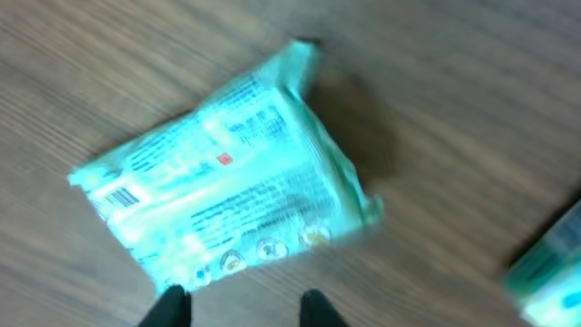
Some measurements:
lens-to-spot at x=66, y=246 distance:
0.220 m.
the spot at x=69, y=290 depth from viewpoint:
0.233 m.
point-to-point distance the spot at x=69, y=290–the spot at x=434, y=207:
0.203 m.
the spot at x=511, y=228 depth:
0.179 m.
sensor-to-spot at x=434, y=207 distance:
0.180 m.
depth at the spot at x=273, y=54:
0.165 m.
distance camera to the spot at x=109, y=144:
0.192 m.
